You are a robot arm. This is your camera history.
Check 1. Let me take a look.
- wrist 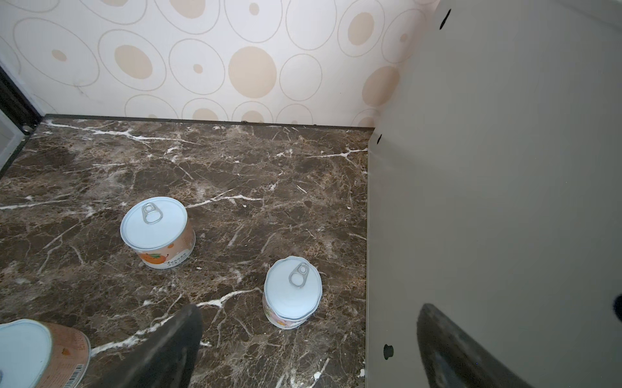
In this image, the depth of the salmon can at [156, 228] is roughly 28 cm.
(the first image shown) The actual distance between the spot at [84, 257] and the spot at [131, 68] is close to 34 cm.
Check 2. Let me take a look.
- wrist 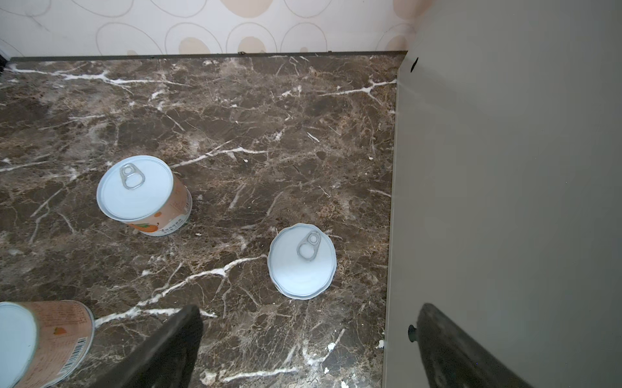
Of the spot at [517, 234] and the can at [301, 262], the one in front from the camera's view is the spot at [517, 234].
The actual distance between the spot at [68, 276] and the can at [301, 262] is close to 27 cm.
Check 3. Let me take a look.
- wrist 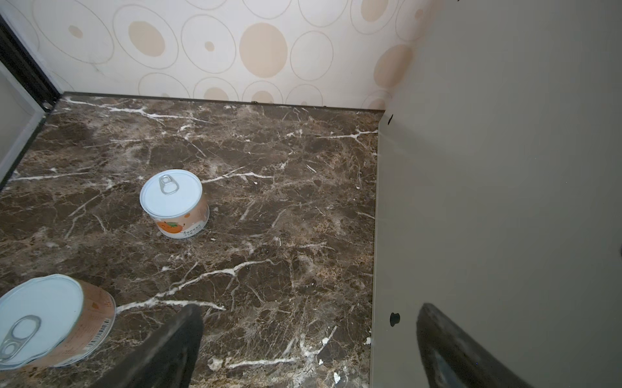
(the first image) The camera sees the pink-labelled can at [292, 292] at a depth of 27 cm.
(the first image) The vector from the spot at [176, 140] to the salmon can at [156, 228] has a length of 24 cm.
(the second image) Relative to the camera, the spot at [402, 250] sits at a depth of 28 cm.
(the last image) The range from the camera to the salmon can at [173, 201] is 29 cm.
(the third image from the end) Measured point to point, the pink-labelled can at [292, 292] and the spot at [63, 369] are 23 cm apart.
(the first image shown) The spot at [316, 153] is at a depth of 52 cm.
